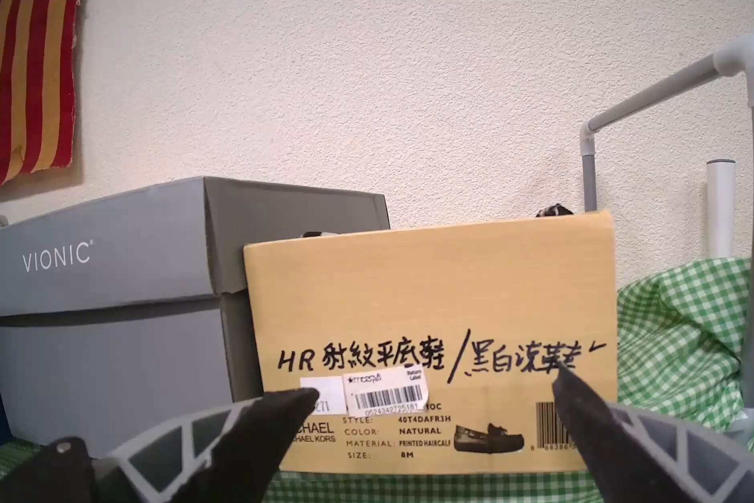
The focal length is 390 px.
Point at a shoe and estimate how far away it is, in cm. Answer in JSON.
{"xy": [495, 441], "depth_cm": 14.8}
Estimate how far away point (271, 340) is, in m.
0.151
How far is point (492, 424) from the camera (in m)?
0.147
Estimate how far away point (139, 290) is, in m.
0.141
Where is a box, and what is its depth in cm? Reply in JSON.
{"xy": [438, 330], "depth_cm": 14.4}
